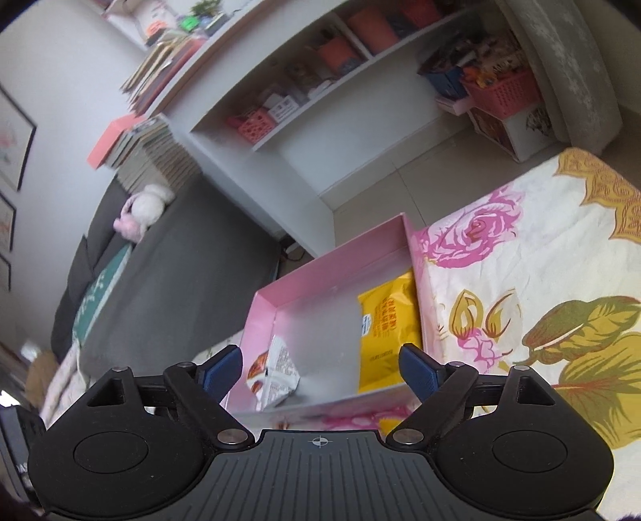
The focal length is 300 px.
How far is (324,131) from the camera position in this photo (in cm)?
103.9

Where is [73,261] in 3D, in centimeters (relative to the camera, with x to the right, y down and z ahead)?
(-135.1, -8.3, 121.4)

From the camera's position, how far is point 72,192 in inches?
41.72

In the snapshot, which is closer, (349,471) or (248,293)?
(349,471)

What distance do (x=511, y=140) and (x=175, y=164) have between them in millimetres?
1105

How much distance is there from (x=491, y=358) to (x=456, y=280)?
0.308 ft

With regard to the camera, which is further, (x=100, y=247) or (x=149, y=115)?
(x=100, y=247)

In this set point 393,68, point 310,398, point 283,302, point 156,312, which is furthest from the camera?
point 393,68

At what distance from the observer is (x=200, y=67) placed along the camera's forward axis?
0.529 metres

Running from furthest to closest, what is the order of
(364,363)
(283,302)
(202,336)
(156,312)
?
(202,336)
(156,312)
(283,302)
(364,363)

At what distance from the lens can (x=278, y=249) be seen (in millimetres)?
1254

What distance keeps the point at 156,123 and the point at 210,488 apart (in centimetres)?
117.9

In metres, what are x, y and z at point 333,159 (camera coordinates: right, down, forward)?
(0.047, -0.468, 1.126)

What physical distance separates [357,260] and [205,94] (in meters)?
0.567

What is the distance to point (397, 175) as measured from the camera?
111.5 centimetres

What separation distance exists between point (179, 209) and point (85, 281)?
0.812 m

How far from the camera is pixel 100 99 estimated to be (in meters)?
0.830

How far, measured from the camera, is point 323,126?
1022mm

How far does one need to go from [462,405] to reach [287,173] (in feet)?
3.558

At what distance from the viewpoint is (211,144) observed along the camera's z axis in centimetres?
71.1

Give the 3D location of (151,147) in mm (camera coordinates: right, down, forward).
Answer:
(-573, -439, 826)

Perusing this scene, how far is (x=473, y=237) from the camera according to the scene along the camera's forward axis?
0.291 m

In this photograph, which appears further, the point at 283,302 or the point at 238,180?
the point at 238,180
